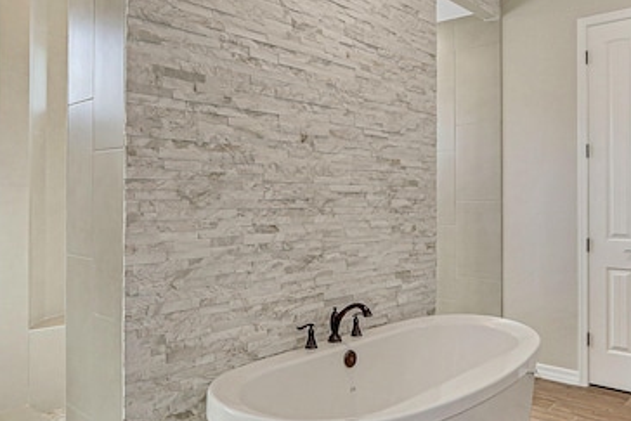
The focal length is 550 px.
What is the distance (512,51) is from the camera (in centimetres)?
376

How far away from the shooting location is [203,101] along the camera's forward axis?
83.8 inches

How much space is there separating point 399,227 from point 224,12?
146cm

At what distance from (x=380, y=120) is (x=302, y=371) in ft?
4.32

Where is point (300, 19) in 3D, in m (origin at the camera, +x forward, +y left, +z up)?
(2.45, 0.06, 0.86)

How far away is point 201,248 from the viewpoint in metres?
2.14

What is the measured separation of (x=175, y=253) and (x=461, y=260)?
8.96 ft

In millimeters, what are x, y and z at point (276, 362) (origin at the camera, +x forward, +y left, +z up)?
(2279, 141, -600)

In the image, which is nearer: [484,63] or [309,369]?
[309,369]

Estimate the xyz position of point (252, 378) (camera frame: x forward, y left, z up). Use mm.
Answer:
(2122, 217, -610)

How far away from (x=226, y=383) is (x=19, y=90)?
2310mm

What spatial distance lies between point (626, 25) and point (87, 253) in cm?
325

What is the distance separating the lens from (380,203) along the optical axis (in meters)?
2.88

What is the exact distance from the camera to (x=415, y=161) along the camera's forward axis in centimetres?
310

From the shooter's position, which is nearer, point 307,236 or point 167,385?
point 167,385

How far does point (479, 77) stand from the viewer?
4007mm

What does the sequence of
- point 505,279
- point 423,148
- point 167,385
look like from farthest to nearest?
1. point 505,279
2. point 423,148
3. point 167,385

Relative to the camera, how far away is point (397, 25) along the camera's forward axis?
2.95 m

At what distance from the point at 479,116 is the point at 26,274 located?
3.10m

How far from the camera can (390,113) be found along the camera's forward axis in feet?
9.59

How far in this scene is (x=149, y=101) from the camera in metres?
1.99

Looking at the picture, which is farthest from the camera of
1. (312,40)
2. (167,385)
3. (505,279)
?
(505,279)
